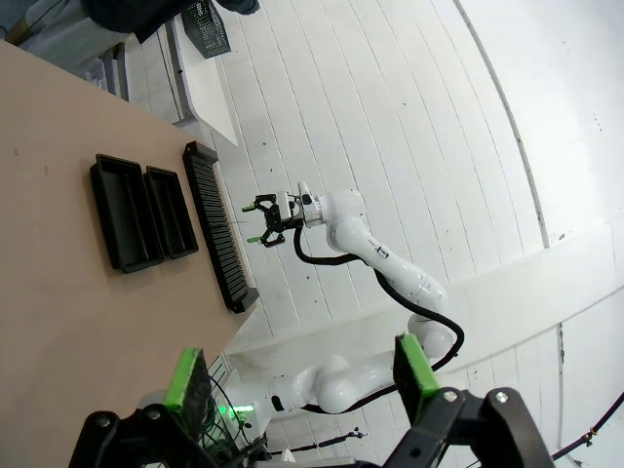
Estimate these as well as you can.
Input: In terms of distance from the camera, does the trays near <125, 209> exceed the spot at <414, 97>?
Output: Nope.
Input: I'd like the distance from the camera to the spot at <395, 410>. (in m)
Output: 2.105 m.
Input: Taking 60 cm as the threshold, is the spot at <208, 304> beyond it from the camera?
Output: Yep.
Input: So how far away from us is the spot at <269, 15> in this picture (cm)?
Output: 201.9 cm.
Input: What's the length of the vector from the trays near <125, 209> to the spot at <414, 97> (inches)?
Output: 76.1 in.
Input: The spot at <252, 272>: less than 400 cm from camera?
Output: Yep.
